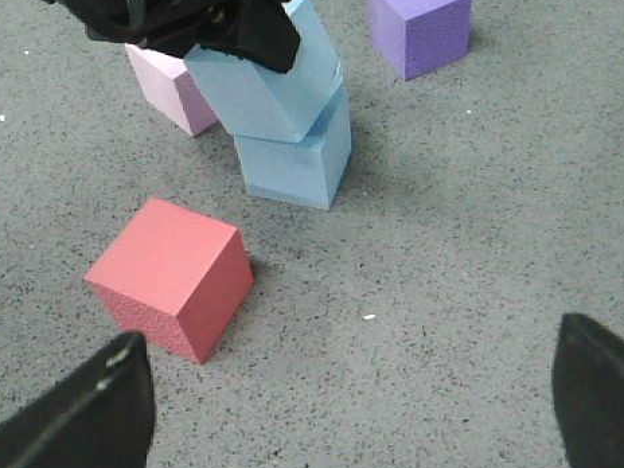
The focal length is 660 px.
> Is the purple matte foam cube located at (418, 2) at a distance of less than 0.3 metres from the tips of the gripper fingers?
Nope.
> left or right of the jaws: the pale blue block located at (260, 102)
Left.
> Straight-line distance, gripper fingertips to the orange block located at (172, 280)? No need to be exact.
26 centimetres.
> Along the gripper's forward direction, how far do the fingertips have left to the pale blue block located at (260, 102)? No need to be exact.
26 centimetres.
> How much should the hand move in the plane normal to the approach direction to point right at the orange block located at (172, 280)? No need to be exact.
Left by 10 centimetres, down by 10 centimetres.
